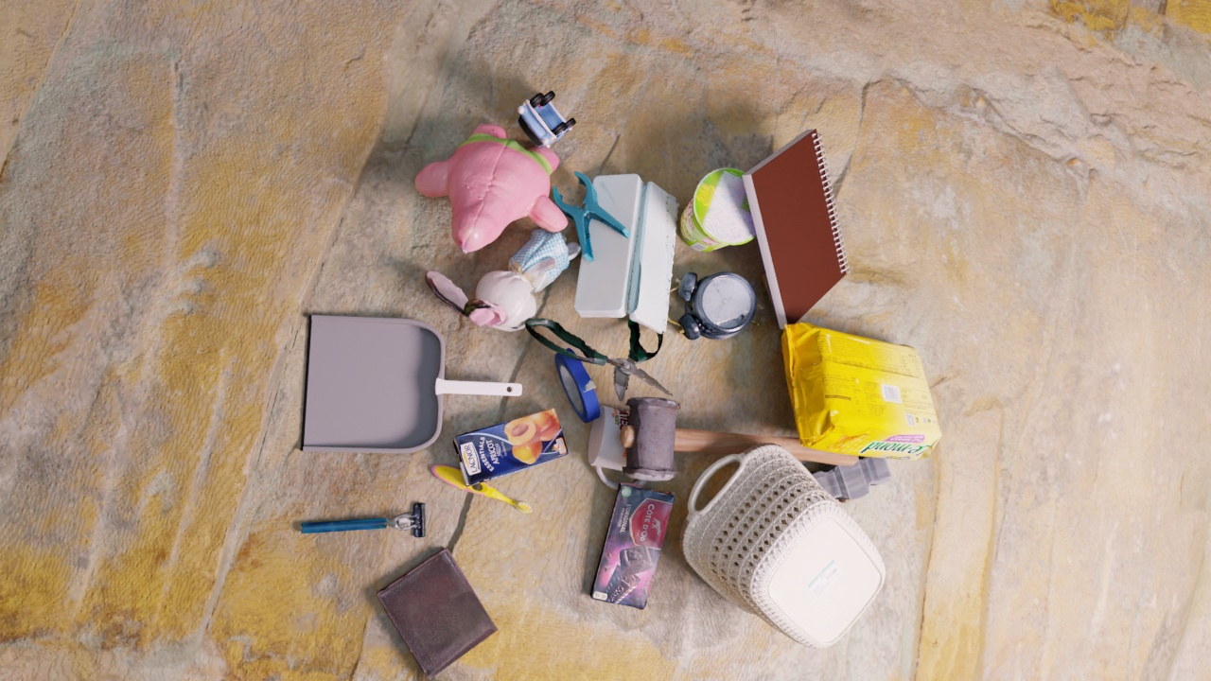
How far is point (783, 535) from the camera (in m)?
0.96
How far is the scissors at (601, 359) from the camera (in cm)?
105.9
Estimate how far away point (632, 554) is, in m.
1.08
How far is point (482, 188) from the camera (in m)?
1.00
